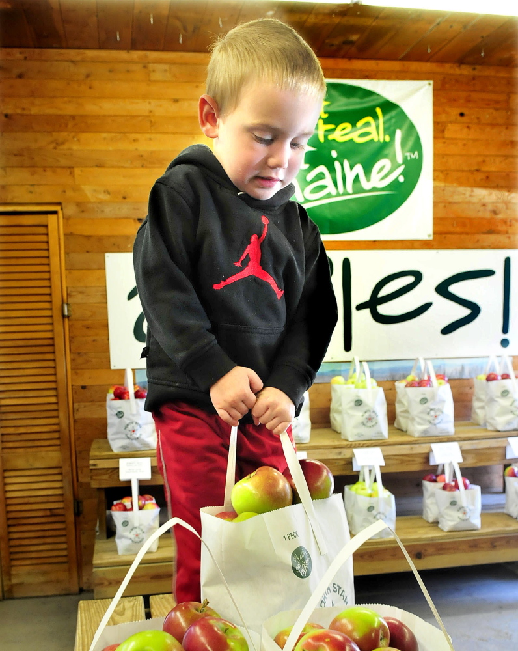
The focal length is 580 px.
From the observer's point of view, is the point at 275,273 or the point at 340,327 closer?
the point at 275,273

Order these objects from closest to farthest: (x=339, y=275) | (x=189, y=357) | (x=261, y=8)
(x=189, y=357) < (x=261, y=8) < (x=339, y=275)

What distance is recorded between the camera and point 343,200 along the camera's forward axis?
3.01 meters

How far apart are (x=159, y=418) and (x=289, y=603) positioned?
0.40 metres

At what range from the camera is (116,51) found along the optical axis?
2.80 metres

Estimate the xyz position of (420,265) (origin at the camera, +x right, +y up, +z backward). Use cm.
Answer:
(86, 32, -310)

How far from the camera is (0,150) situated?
278cm

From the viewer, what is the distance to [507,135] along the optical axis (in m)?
3.21

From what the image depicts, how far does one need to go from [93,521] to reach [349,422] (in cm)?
136

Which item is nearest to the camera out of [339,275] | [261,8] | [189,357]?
[189,357]

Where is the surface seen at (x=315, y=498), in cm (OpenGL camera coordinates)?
(9, -28, -94)

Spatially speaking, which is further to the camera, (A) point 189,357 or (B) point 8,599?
(B) point 8,599

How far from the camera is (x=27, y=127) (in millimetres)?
2775

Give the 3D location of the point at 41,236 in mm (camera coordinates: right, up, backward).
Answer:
(-1051, 430, -2820)

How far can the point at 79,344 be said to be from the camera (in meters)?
2.85

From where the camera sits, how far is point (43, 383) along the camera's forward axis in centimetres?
286

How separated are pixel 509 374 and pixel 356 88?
1.65m

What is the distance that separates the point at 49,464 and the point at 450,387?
210 cm

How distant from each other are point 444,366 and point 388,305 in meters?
0.47

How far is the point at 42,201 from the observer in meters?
2.80

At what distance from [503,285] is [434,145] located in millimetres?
849

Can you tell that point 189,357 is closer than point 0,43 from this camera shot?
Yes

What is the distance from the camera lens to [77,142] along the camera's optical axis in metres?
2.81
